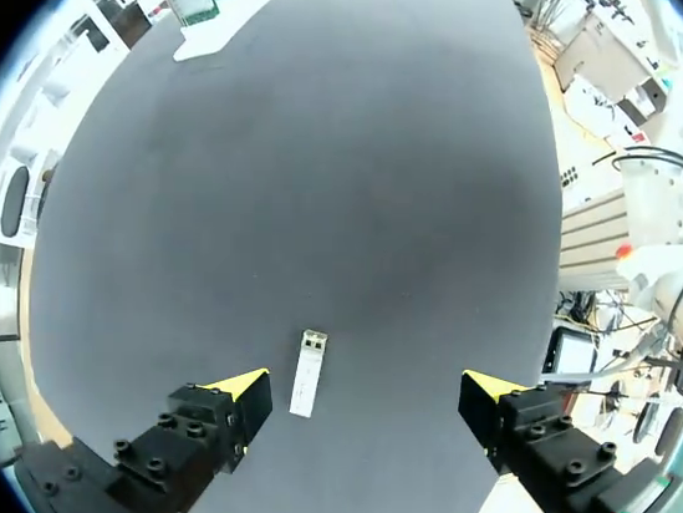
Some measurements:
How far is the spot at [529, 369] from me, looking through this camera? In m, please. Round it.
0.15 metres
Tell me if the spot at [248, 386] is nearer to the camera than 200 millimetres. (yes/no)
yes
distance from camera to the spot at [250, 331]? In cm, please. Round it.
16 centimetres
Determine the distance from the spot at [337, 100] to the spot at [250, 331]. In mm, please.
187 millimetres
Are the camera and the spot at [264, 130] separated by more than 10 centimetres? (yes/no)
yes
